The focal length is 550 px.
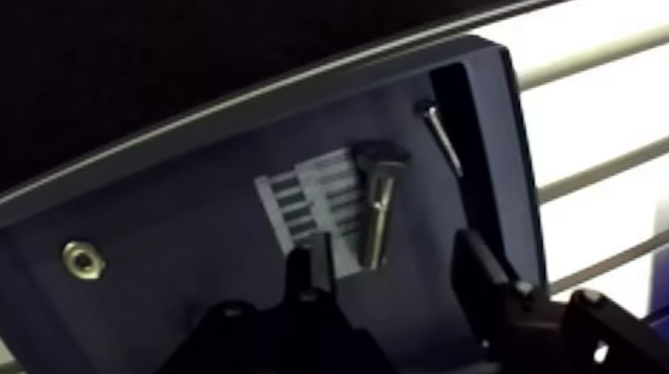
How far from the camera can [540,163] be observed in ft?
0.680

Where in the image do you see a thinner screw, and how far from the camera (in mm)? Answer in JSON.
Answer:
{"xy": [438, 135], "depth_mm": 189}

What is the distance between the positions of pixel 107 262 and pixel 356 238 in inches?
3.84

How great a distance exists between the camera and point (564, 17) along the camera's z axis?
0.187m

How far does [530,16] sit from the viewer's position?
18.6cm

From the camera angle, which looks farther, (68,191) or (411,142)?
(411,142)

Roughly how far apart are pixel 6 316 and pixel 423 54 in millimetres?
182

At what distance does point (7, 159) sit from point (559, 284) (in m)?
1.242

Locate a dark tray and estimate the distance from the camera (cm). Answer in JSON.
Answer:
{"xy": [199, 233], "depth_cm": 19.8}

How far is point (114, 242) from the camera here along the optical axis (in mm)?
196

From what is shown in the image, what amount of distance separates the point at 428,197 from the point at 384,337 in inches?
2.58

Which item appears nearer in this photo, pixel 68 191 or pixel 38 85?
pixel 68 191

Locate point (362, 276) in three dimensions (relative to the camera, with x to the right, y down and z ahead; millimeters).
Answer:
(11, 35, 212)

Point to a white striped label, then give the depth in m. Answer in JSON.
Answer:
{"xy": [304, 194], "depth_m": 0.196}

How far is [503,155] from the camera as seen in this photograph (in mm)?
175

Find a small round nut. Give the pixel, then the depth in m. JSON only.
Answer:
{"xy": [84, 259], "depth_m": 0.196}

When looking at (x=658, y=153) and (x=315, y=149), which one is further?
(x=658, y=153)

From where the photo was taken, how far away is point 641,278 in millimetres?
240

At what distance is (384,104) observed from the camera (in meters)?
0.186

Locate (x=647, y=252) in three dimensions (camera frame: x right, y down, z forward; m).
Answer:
(0.155, 0.031, 0.236)

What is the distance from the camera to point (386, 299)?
21.7cm
